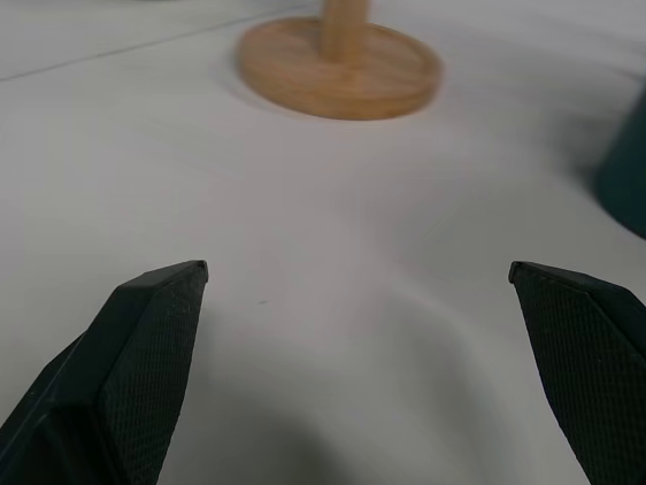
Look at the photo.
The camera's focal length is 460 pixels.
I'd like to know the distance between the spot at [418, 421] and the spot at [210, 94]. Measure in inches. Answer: Approximately 8.3 in
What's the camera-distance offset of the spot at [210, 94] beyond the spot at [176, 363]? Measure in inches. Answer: Approximately 7.0 in
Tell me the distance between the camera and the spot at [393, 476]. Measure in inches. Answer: Approximately 4.5 in
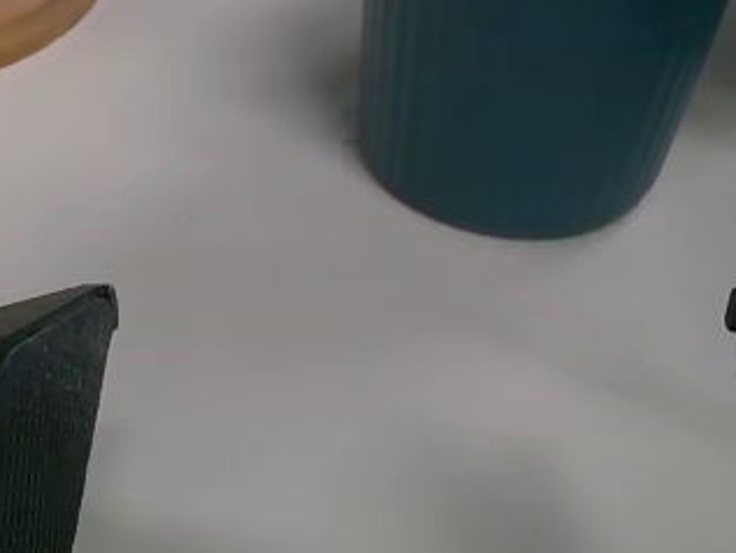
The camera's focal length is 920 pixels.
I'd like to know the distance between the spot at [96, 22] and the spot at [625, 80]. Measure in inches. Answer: Approximately 6.1 in
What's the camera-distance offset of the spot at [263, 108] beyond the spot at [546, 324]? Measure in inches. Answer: Approximately 1.8 in
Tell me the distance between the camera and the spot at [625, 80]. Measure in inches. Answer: Approximately 6.9 in
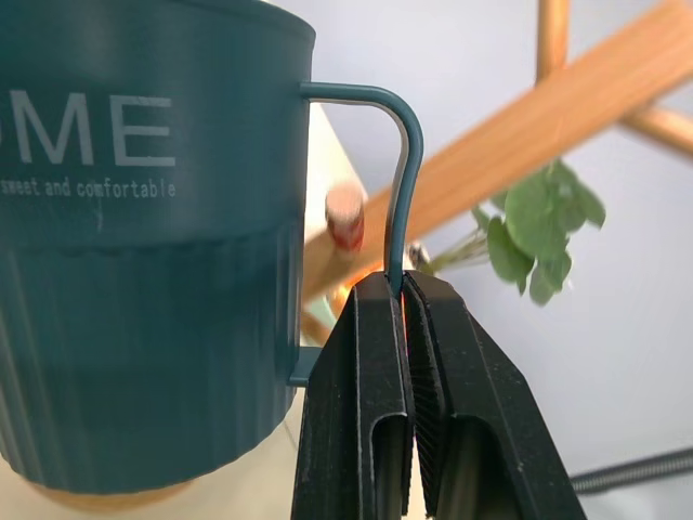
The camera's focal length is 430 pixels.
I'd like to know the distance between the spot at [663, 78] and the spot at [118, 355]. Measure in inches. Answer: Approximately 6.0 in
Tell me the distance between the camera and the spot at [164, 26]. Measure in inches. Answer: Approximately 2.6 in
